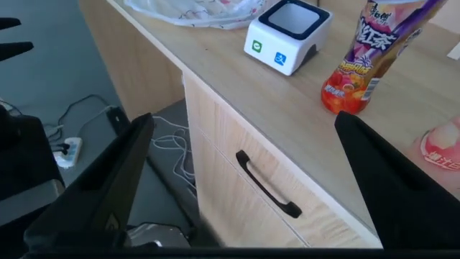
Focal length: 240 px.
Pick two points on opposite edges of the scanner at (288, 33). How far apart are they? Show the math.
Real size ≈ 11.3 cm
Opposite edges: (259, 16), (318, 50)
Size in pixels = √((318 - 259)² + (50 - 16)²) = 68 px
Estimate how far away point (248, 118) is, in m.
0.339
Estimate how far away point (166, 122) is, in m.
1.645
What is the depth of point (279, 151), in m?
0.304
